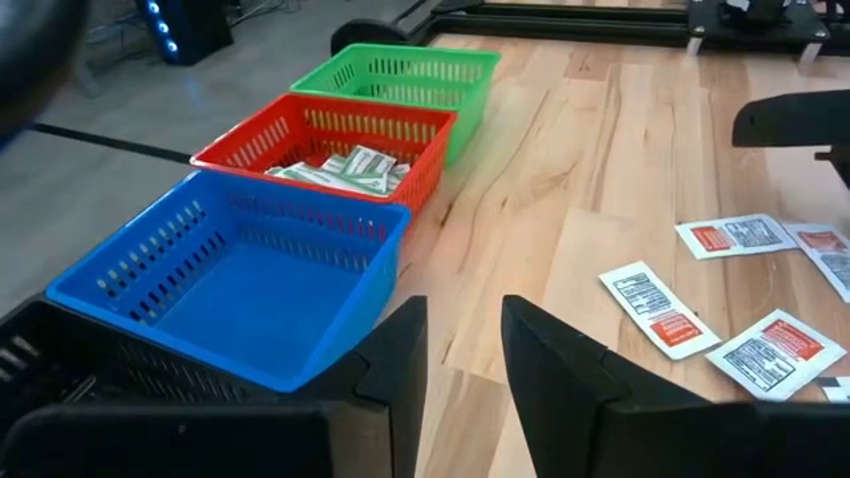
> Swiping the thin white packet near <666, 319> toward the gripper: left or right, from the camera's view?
left
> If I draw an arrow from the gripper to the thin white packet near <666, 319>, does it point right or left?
right
